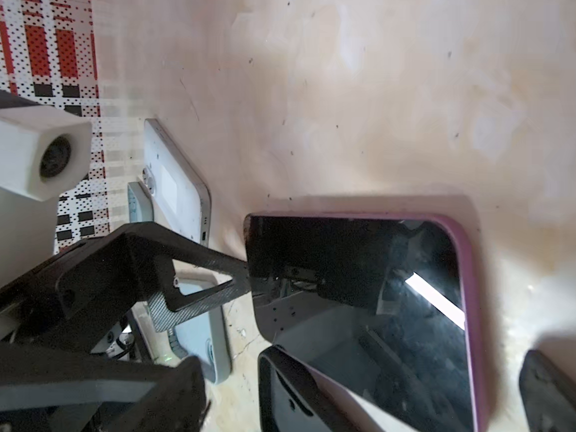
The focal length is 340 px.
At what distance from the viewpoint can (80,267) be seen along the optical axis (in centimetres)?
19.7

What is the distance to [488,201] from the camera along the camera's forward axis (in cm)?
8.9

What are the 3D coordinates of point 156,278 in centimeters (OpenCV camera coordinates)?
(-7.7, 3.5, 23.3)

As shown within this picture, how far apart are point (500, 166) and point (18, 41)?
27.49 inches

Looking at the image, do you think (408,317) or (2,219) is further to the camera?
(2,219)

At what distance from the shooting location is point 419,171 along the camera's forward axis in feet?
0.35

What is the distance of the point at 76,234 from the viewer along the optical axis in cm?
74.0

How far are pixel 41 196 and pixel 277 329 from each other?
0.12m

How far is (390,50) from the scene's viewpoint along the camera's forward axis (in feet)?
0.35

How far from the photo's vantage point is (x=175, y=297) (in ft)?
0.80

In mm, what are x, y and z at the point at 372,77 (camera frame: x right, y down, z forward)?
(31, -48, 117)

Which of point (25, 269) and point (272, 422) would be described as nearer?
point (25, 269)

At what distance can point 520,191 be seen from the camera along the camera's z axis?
8.1cm

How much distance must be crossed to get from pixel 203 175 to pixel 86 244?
0.09 meters

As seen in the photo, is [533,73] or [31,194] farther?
[31,194]

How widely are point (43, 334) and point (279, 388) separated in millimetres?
122

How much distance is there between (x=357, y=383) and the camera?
0.14 m

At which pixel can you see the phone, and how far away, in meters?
[390, 324], 0.119 meters
